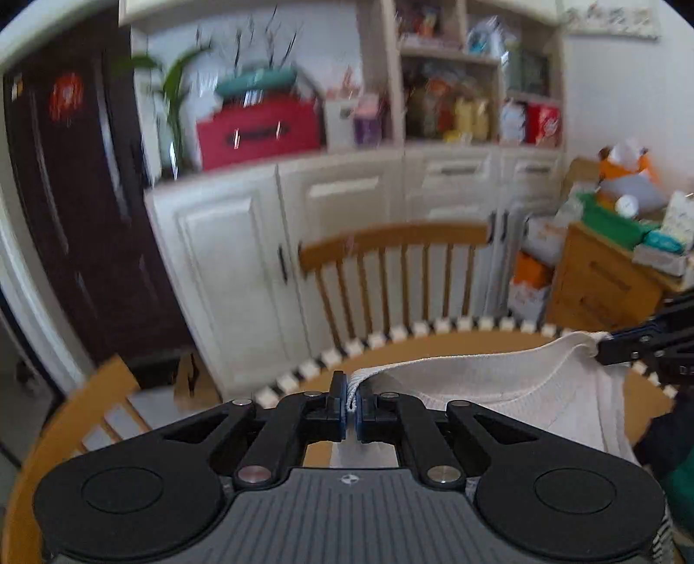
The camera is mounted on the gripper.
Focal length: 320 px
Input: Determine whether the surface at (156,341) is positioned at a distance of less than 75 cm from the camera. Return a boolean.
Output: false
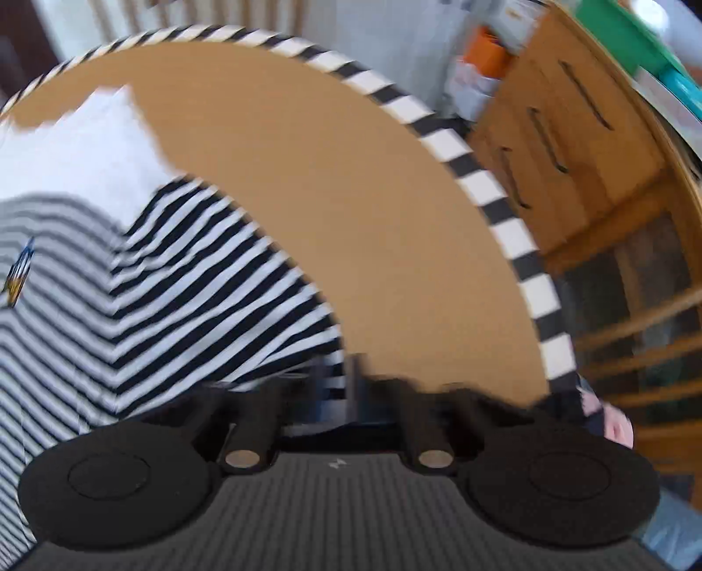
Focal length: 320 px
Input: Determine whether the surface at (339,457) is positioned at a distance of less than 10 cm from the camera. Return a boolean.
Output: true
